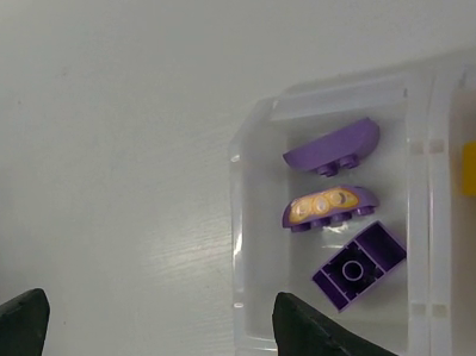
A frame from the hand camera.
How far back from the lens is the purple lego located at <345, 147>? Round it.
32 cm
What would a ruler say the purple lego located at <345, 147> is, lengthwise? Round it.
6 cm
